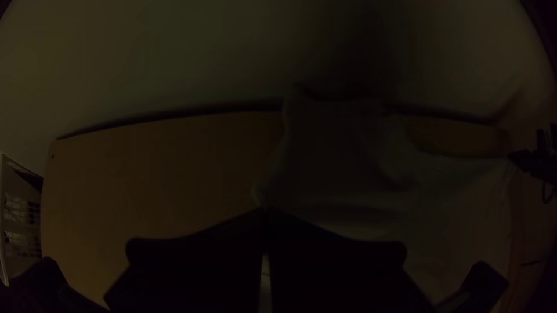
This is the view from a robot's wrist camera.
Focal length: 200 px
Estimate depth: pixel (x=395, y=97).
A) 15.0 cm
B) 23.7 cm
B
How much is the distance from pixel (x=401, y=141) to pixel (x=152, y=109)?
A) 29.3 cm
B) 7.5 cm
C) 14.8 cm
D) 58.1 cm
A
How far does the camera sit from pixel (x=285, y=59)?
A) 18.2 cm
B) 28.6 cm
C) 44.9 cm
A
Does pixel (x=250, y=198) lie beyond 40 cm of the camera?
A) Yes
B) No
B
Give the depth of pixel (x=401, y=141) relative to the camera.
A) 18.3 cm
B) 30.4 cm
A
